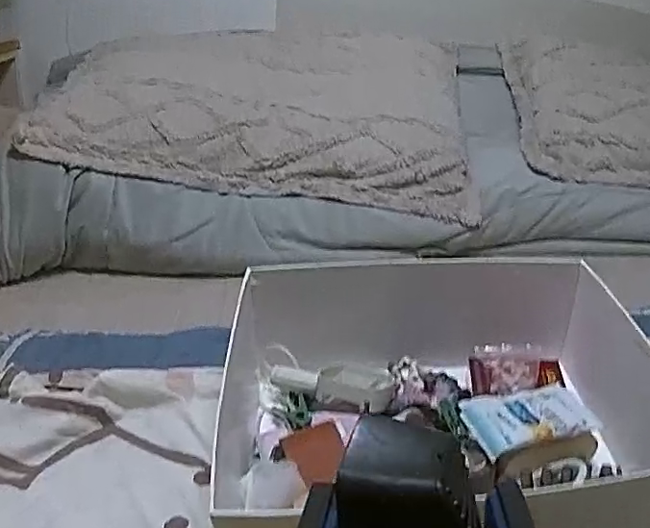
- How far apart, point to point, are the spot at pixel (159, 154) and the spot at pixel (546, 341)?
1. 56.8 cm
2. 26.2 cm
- 1. 56.8 cm
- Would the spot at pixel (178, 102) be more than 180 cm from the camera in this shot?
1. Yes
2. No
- 2. No
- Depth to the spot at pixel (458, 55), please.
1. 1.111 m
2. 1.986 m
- 1. 1.111 m
